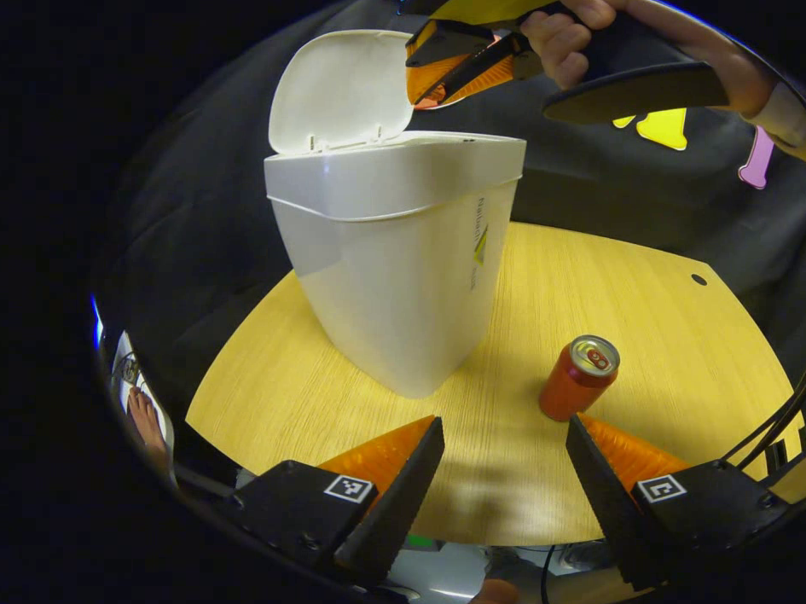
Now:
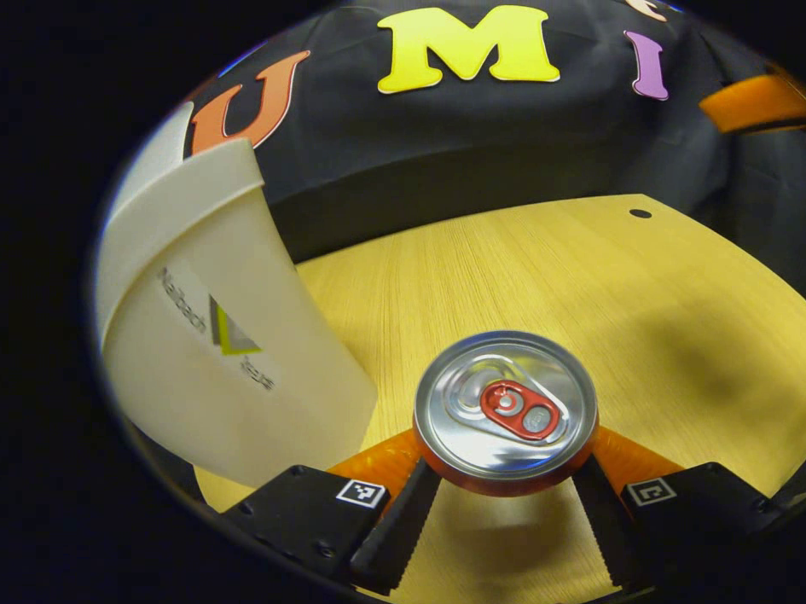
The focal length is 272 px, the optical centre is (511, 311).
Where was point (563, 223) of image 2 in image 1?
[640, 265]
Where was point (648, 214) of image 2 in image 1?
[704, 282]
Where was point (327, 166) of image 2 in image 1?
hidden
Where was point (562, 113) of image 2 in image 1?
[676, 177]
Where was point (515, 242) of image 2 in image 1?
[603, 266]
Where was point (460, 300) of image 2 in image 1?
[556, 290]
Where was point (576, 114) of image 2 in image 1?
[686, 184]
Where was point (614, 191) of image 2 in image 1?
[687, 254]
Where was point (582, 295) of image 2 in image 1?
[636, 318]
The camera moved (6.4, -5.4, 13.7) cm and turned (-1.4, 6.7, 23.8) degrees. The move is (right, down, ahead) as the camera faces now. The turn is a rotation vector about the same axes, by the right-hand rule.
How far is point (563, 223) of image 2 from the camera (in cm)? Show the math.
In image 1: (640, 265)
Lens distortion: too large to triangulate
Depth: about 48.8 cm
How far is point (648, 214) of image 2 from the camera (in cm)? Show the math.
In image 1: (704, 282)
Lens distortion: too large to triangulate
Depth: about 53.1 cm
